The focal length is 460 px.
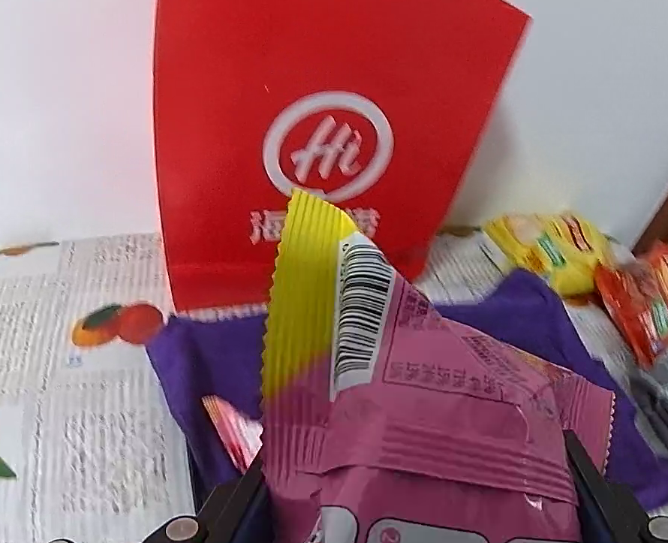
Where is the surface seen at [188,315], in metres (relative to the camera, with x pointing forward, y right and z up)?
(0.373, -0.123, -0.034)

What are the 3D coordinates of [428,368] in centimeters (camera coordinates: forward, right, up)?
(9.0, 1.9, -2.0)

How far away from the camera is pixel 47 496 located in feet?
0.772

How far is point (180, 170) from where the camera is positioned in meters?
0.282

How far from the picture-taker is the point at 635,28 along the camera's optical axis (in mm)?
376

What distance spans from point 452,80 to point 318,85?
0.281ft

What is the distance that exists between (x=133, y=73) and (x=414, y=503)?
0.381 m

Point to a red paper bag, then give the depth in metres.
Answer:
(326,121), 0.276 metres

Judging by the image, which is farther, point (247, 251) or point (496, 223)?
point (496, 223)

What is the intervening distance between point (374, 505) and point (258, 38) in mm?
235

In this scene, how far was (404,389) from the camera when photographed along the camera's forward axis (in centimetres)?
8.7

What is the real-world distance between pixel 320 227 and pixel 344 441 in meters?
0.046

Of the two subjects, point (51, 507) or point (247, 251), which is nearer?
point (51, 507)

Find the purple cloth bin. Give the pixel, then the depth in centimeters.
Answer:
(206, 369), 31.0 centimeters

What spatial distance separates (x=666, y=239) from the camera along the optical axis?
603mm

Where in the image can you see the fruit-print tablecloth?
(18, 414)

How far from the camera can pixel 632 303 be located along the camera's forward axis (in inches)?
15.97

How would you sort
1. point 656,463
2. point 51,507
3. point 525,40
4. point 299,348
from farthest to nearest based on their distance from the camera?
point 525,40, point 656,463, point 51,507, point 299,348

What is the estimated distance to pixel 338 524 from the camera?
7.2cm

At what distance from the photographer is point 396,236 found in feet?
1.203
